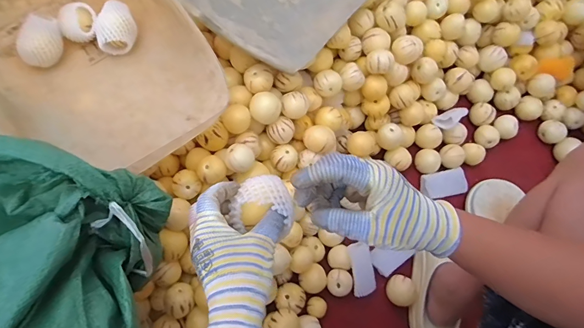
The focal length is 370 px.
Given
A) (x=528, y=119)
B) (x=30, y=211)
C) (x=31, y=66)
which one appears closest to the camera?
(x=30, y=211)

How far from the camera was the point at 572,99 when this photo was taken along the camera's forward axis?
3.144 ft

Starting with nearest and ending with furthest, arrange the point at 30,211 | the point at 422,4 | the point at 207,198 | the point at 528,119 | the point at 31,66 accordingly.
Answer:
1. the point at 207,198
2. the point at 30,211
3. the point at 31,66
4. the point at 422,4
5. the point at 528,119

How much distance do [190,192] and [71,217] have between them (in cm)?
25.1

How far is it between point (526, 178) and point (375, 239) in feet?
2.62

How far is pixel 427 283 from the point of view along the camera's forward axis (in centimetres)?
77.3

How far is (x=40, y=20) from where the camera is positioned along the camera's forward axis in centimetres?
67.4

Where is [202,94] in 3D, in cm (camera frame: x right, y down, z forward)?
(-16.0, -12.5, 65.6)

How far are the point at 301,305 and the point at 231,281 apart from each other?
0.47 metres

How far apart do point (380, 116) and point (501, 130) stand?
338 mm

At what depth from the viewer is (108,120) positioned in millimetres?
667

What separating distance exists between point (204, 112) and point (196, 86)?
60mm

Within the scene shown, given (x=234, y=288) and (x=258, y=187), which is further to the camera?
(x=258, y=187)

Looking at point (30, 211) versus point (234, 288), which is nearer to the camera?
point (234, 288)

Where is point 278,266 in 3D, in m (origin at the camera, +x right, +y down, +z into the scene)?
(-0.028, 0.204, 0.728)

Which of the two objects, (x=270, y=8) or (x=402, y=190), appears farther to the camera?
(x=270, y=8)

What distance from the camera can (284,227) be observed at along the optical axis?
372 millimetres

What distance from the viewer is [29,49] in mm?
675

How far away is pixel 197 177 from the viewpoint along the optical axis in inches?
26.95

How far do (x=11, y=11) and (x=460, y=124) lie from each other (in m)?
0.95

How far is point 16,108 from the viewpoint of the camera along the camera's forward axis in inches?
26.26

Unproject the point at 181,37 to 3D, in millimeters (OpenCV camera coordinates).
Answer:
(-213, -246, 706)

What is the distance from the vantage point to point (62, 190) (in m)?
0.46
